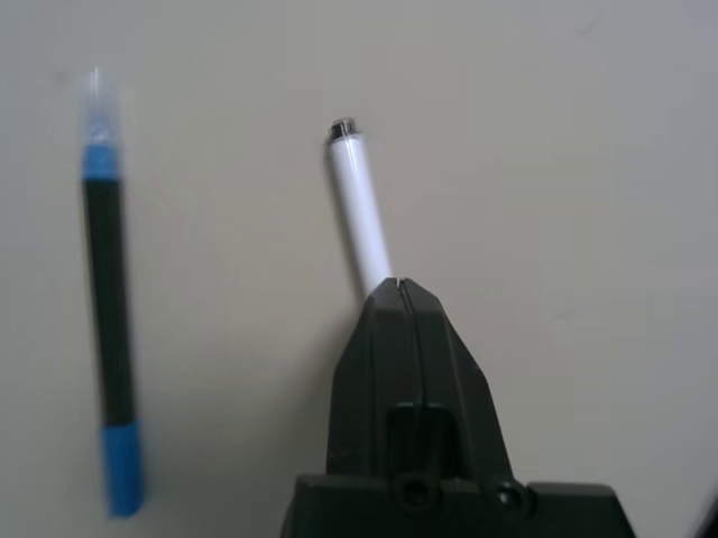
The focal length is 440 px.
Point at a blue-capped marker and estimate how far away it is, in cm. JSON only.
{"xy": [108, 291], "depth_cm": 16.7}
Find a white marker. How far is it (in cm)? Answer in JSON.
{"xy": [365, 202], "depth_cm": 14.4}
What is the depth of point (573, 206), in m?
0.140
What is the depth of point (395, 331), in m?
0.099
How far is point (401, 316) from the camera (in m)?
0.103
